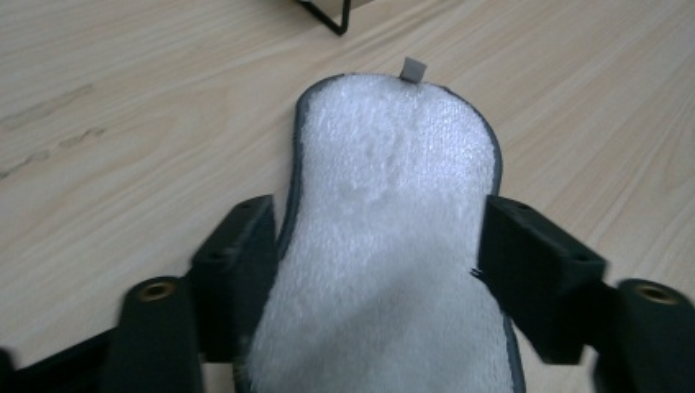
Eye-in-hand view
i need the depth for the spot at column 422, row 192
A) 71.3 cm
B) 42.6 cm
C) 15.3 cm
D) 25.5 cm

C

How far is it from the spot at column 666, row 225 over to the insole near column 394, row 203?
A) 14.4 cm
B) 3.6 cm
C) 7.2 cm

A

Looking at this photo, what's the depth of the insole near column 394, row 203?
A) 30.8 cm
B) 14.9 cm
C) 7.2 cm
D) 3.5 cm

B

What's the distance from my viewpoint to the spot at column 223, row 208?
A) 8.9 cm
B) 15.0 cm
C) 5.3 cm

B

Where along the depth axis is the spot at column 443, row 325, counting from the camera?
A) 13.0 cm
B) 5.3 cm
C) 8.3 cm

A

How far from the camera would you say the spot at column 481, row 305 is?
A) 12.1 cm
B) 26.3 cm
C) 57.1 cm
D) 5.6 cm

A

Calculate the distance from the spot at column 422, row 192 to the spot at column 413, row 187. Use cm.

0.4 cm.

